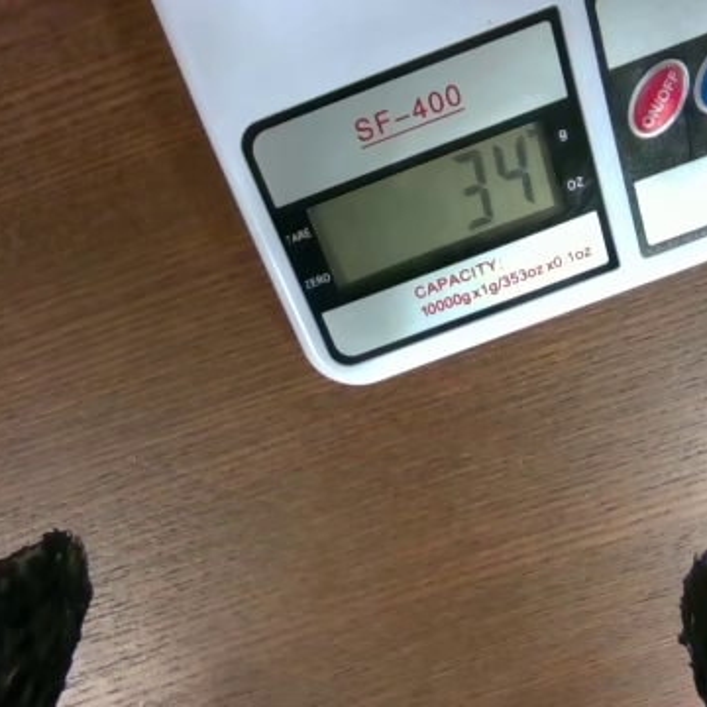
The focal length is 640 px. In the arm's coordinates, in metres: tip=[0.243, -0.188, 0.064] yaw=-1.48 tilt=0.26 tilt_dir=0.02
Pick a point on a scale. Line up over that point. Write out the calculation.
Scale: pixel (499, 156)
Going straight down, the gripper lands at: (389, 426)
Gap right in the image: about 0.023 m
Gap up in the image: about 0.067 m
Image right, in the arm's axes = (cos(yaw), sin(yaw)) = (cos(-1.48), sin(-1.48)) = (0.091, -0.996)
Image up, in the arm's axes = (-sin(yaw), cos(yaw)) = (0.996, 0.091)
Move = gap right * image right + gap up * image up = 0.023 * (0.091, -0.996) + 0.067 * (0.996, 0.091) = (0.069, -0.017) m
Target = tip + move = (0.243, -0.188) + (0.069, -0.017) = (0.312, -0.205) m
Distance to move = sqrt(0.069^2 + (-0.017)^2) = 0.071 m
Lined up already (within 0.02 m)? 0.071 >= 0.02, so no
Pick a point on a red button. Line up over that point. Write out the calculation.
Red button: pixel (660, 95)
Going straight down, the gripper lands at: (389, 426)
Gap right in the image: about 0.057 m
Gap up in the image: about 0.080 m
Image right, in the arm's axes = (cos(yaw), sin(yaw)) = (cos(-1.48), sin(-1.48)) = (0.091, -0.996)
Image up, in the arm's axes = (-sin(yaw), cos(yaw)) = (0.996, 0.091)
Move = gap right * image right + gap up * image up = 0.057 * (0.091, -0.996) + 0.080 * (0.996, 0.091) = (0.085, -0.049) m
Target = tip + move = (0.243, -0.188) + (0.085, -0.049) = (0.328, -0.237) m
Distance to move = sqrt(0.085^2 + (-0.049)^2) = 0.098 m
Lined up already (within 0.02 m)? 0.098 >= 0.02, so no
